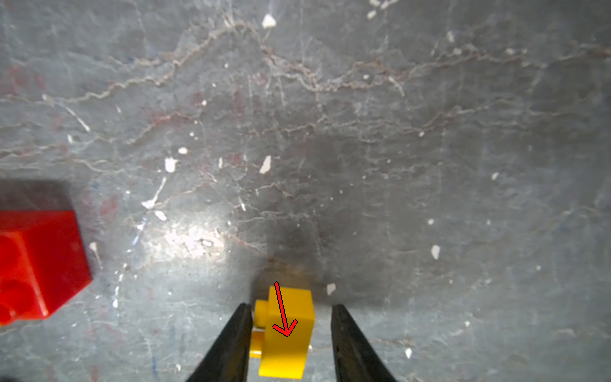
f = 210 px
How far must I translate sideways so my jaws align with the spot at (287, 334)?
left 0.3 cm
